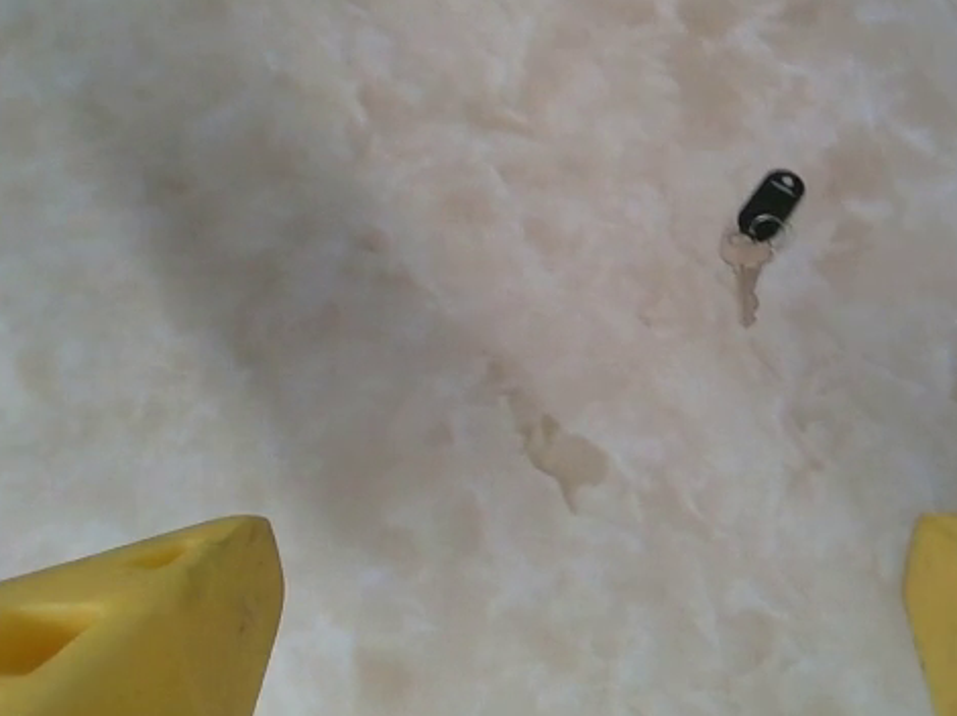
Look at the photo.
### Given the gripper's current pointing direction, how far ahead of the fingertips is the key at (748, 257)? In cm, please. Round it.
30 cm

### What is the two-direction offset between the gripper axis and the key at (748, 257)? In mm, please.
Right 82 mm; down 107 mm

